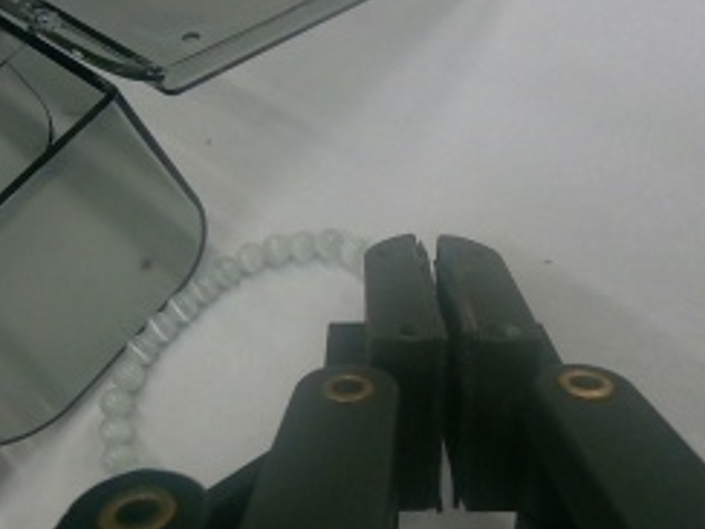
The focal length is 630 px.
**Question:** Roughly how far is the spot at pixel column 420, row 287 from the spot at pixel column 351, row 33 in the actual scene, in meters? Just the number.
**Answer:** 0.10

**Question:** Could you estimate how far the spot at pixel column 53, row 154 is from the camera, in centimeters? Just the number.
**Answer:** 16

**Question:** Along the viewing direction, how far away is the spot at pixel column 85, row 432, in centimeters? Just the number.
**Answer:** 12

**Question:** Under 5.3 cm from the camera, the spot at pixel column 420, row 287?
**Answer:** Nope.

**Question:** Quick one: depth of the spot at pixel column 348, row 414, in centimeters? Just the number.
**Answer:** 7

